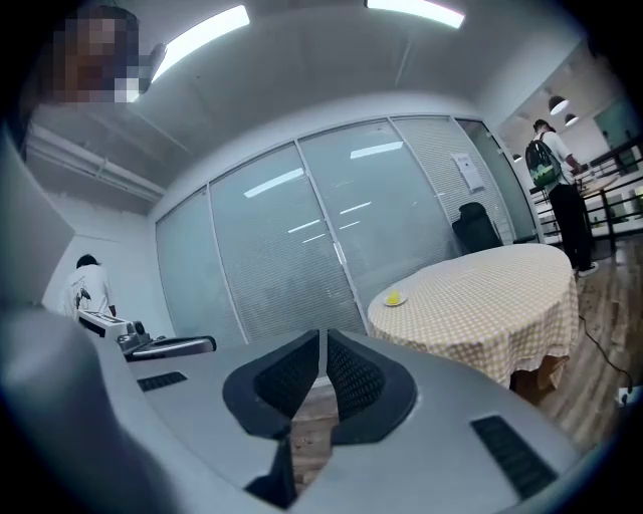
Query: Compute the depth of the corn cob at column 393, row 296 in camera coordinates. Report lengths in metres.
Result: About 0.71 meters.
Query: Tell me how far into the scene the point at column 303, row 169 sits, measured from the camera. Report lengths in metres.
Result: About 1.32 meters.
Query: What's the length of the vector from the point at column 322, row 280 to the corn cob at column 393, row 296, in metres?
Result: About 0.63 meters.
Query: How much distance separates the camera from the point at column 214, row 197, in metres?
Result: About 1.37 meters.
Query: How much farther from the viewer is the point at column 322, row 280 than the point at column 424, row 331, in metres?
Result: About 0.87 meters.
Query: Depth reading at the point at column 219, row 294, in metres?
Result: About 1.29 meters.
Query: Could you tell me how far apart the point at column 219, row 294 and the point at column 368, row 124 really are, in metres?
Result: About 2.34 meters.
